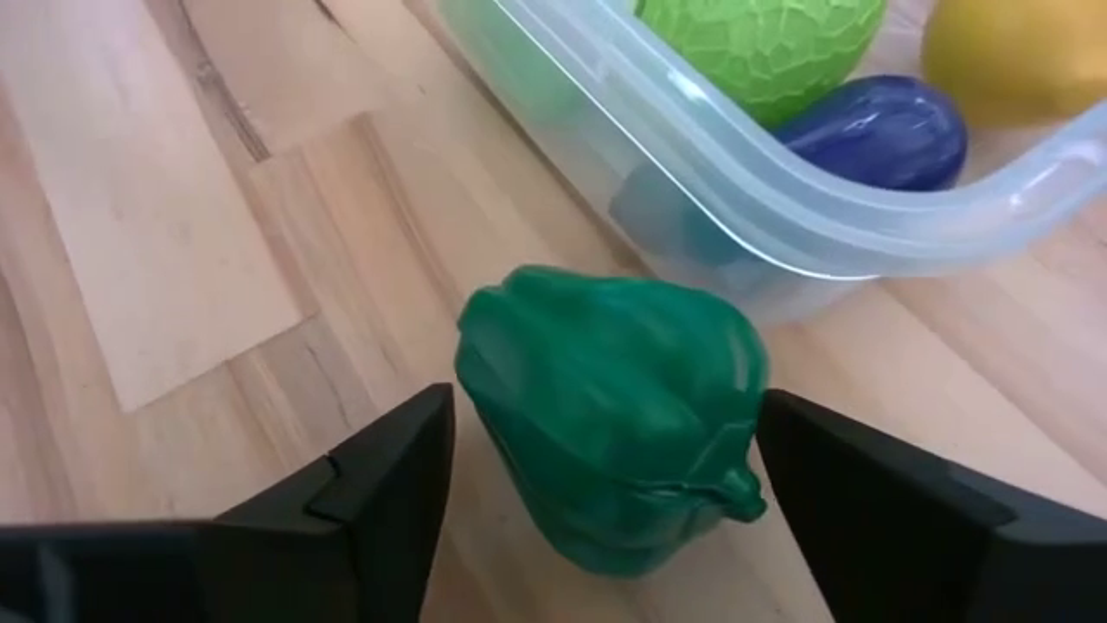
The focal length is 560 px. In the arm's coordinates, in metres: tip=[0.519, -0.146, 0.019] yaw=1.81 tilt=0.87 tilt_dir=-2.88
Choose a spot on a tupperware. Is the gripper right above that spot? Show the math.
Tupperware: pixel (748, 225)
Where the gripper would land: (603, 411)
Offset right in the image ≈ 0.016 m
Offset up in the image ≈ 0.007 m
Image right, in the arm's axes = (cos(yaw), sin(yaw)) = (cos(1.81), sin(1.81)) = (-0.237, 0.972)
Image up, in the arm's axes = (-sin(yaw), cos(yaw)) = (-0.972, -0.237)
Move = offset right × image right + offset up × image up = 0.016 × (-0.237, 0.972) + 0.007 × (-0.972, -0.237) = (-0.011, 0.014) m
New position = tip + move = (0.519, -0.146) + (-0.011, 0.014) = (0.508, -0.132) m
Length of the move = √((-0.011)² + 0.014²) = 0.018 m
Lined up (within 0.02 m)? 0.018 < 0.02, so yes
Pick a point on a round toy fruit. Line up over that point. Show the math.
Round toy fruit: pixel (774, 49)
Where the gripper would land: (603, 411)
Offset right in the image ≈ 0.037 m
Offset up in the image ≈ 0.069 m
Image right, in the arm's axes = (cos(yaw), sin(yaw)) = (cos(1.81), sin(1.81)) = (-0.237, 0.972)
Image up, in the arm's axes = (-sin(yaw), cos(yaw)) = (-0.972, -0.237)
Move = offset right × image right + offset up × image up = 0.037 × (-0.237, 0.972) + 0.069 × (-0.972, -0.237) = (-0.076, 0.020) m
New position = tip + move = (0.519, -0.146) + (-0.076, 0.020) = (0.443, -0.126) m
Length of the move = √((-0.076)² + 0.020²) = 0.079 m
Lined up before the move (within 0.02 m)? 0.079 ≥ 0.02, so no
